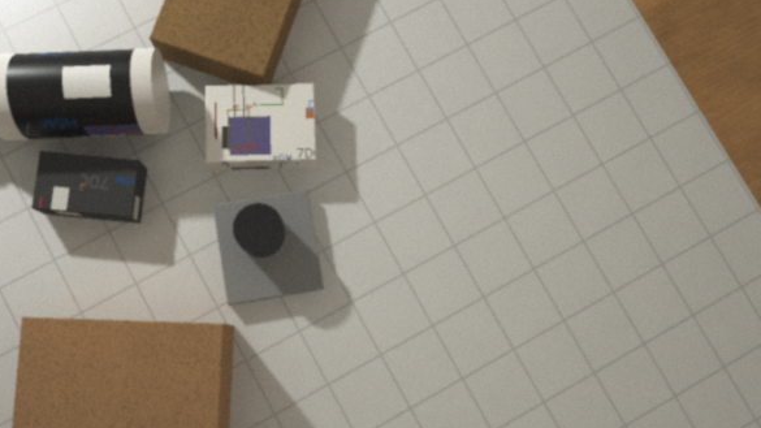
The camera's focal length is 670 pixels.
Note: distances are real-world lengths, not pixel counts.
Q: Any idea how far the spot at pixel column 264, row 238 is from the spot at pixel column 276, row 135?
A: 9 centimeters
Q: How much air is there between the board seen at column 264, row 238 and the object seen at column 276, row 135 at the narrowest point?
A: 2 centimeters
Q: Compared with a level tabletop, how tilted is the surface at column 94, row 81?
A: 5 deg
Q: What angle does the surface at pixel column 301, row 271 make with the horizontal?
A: 0 deg
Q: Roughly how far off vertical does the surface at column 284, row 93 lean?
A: 90 deg
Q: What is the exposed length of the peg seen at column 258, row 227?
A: 3 centimeters
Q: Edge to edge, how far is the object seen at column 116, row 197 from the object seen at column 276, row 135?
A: 5 centimeters
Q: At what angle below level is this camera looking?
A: 78 deg
